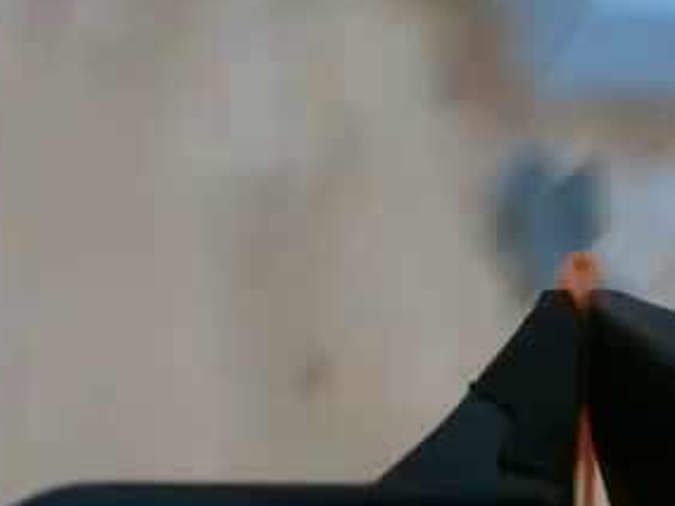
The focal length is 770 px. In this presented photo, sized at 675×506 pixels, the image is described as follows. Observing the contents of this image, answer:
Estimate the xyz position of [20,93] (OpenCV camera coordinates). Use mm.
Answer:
(-129, -67, 349)

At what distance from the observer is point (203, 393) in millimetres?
297

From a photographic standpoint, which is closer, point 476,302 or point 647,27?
point 476,302

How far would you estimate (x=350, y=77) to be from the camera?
40.4cm

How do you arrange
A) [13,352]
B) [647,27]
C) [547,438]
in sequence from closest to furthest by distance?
[547,438]
[13,352]
[647,27]

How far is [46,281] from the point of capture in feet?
1.008

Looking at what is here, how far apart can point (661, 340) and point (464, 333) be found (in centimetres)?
26.4

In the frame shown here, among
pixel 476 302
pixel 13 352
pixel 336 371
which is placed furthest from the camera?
pixel 476 302

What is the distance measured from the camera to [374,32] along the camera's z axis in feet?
1.410

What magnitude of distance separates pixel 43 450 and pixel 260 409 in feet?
0.226

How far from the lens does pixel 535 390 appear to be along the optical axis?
2.80 inches

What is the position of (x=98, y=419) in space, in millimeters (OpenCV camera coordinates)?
(-77, 55, 285)

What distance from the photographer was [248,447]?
11.42 inches

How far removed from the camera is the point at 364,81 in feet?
1.328

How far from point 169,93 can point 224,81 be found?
2.7 centimetres

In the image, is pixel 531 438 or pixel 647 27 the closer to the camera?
pixel 531 438

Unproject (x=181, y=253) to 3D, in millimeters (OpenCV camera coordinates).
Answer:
(-59, -1, 326)

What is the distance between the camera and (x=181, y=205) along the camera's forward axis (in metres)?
0.338

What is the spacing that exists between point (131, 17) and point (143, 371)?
0.182m

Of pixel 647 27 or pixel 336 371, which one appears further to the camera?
pixel 647 27

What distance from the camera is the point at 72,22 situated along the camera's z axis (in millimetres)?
377

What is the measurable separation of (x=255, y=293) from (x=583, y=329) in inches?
9.49

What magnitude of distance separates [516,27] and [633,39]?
7.3cm
